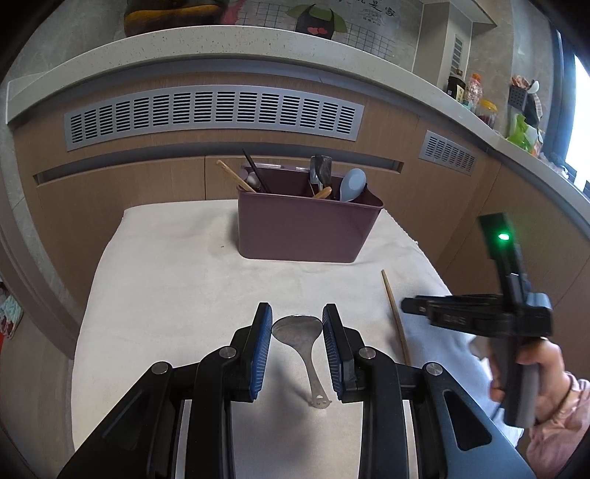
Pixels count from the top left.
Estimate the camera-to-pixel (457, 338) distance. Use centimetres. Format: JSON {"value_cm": 24.2}
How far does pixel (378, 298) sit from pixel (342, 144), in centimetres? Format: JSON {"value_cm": 30.2}
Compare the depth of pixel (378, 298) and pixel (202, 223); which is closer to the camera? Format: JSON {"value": "pixel (378, 298)"}
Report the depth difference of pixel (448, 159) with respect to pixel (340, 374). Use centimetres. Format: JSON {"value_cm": 42.4}
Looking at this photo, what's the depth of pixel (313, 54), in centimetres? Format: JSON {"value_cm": 26.4}
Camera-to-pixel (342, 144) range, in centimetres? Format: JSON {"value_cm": 41.2}
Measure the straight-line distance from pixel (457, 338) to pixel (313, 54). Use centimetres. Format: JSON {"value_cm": 48.2}
